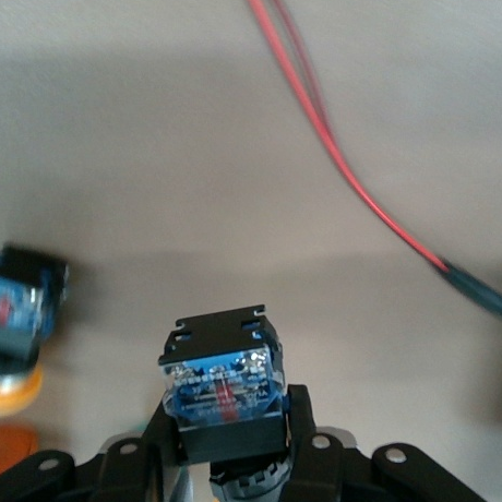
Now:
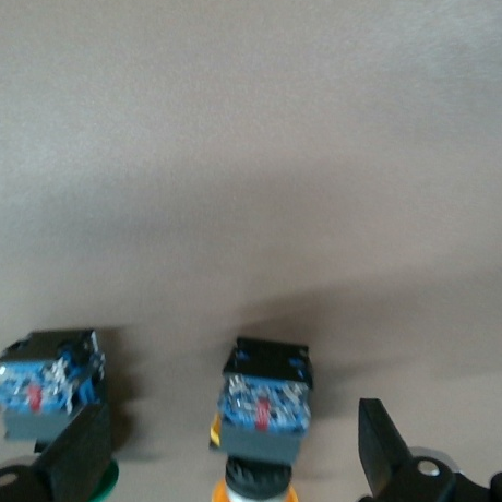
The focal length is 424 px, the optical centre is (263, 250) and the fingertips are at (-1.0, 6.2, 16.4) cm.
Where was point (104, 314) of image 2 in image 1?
out of view
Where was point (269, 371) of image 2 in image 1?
[15, 274]
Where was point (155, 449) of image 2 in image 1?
out of view
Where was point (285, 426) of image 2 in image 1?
[21, 321]
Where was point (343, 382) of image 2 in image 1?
[95, 297]
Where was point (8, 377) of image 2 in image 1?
out of view
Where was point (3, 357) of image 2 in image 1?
out of view
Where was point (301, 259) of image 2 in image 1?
[66, 187]
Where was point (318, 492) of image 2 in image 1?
[67, 380]
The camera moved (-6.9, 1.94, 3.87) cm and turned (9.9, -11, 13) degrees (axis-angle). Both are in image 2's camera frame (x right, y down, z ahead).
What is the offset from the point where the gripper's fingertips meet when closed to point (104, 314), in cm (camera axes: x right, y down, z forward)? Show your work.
Same point in image 1: out of view, so can't triangulate
Estimated depth ≈ 19.1 cm
Right of the camera = (x − centre x) × depth ÷ focal length = (104 − 263) × 19.1 ÷ 424 = -7.2 cm
Down from the camera = (y − centre y) × depth ÷ focal length = (314 − 250) × 19.1 ÷ 424 = 2.9 cm
Offset = (right, down, depth) − fingertips = (-7.2, 2.9, 19.1) − (-1.0, 6.2, 16.4) = (-6.2, -3.3, 2.7) cm
Between the fingers? no
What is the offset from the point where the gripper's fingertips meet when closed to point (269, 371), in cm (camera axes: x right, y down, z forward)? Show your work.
Same point in image 1: (15, 274)
Lens distortion: small
Without the rotation = (15, 274) rotated by (-9.9, 11, -13) degrees = (126, 387)
Parallax in x = 126 − 269 = -143 px
Pixels from centre = 126 − 263 = -137 px
Depth = (focal length × move right − pixels from centre × move ahead) ÷ parallax = (424 × (-6.9) − (-137) × 3.87) ÷ (-143) = (-2925.6 − (-530.19)) ÷ (-143) = -2395.41 ÷ (-143) = 16.8 cm
Right of the camera = (x − centre x) × depth ÷ focal length = (269 − 263) × 16.8 ÷ 424 = 0.2 cm
Down from the camera = (y − centre y) × depth ÷ focal length = (371 − 250) × 16.8 ÷ 424 = 4.8 cm
Offset = (right, down, depth) − fingertips = (0.2, 4.8, 16.8) − (-1.0, 6.2, 16.4) = (1.2, -1.4, 0.4) cm
Between the fingers? maybe
